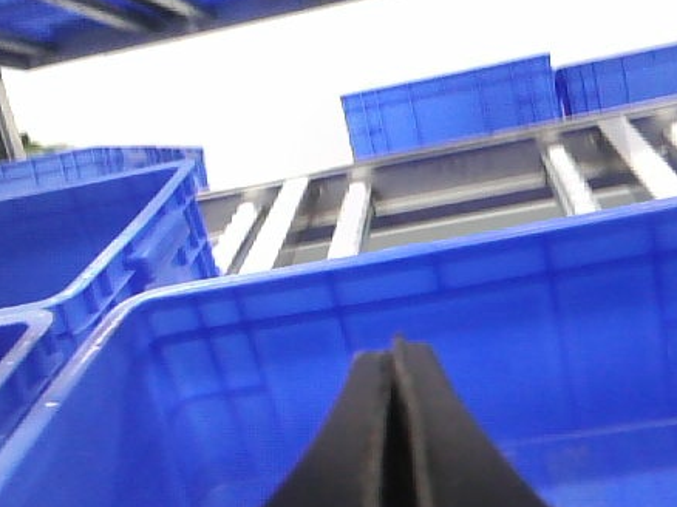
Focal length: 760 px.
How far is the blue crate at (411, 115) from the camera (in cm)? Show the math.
True span: about 41.8 cm
Opposite edges: (348, 128), (551, 87)
Span in the image = sqrt((551 - 348)^2 + (128 - 87)^2) = 207 px
Distance from the camera = focal length * true span / span in the image = 760 * 41.8 / 207 = 153.5 cm
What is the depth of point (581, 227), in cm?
47.1
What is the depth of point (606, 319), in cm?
49.2
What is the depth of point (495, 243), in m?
0.48
